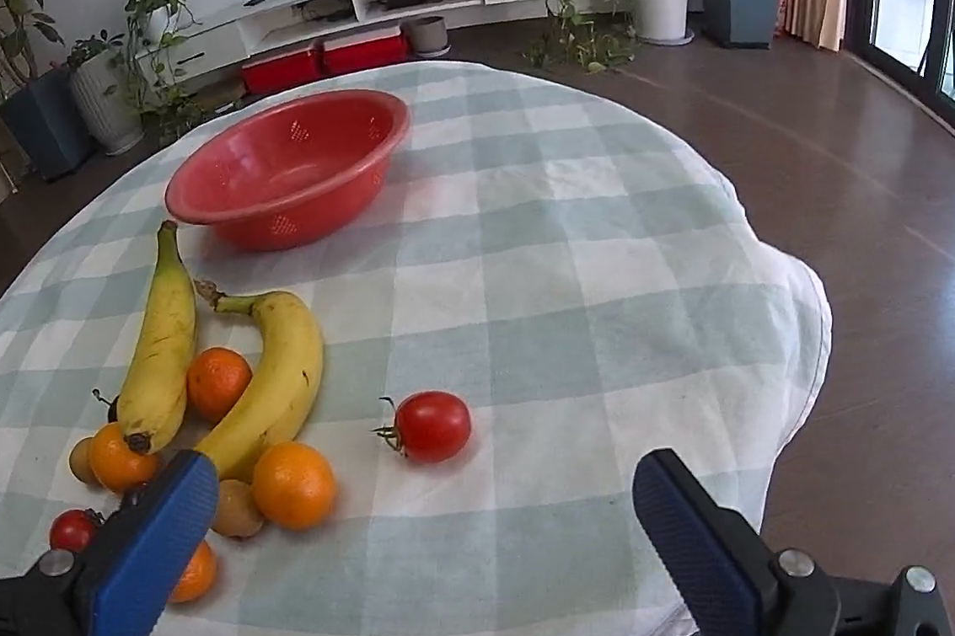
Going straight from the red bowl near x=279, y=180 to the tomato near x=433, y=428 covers 12.1 inches.
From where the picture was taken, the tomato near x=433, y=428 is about 8.3 inches away.
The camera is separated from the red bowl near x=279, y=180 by 17.2 inches.
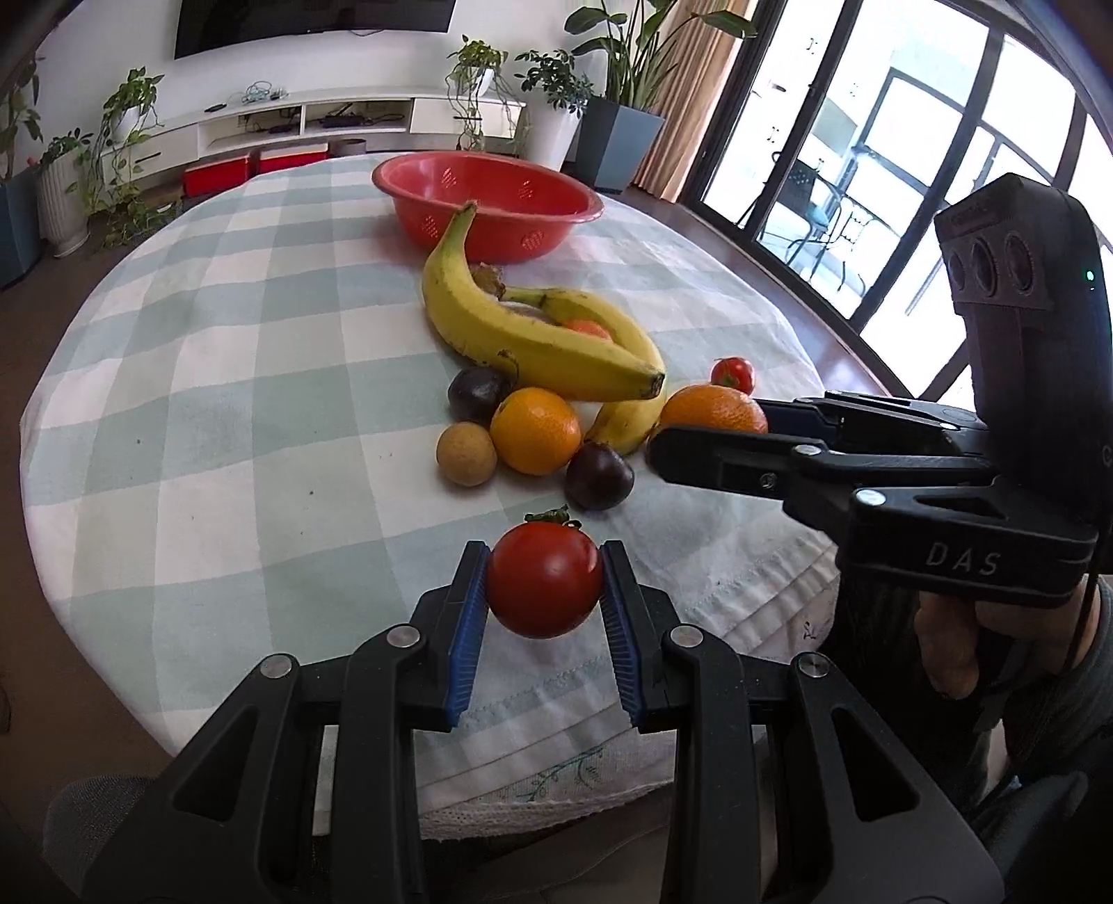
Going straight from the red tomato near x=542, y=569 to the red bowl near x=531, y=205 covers 15.4 inches.
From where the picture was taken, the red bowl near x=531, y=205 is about 15.1 inches away.
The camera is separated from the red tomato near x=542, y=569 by 4.1 inches.
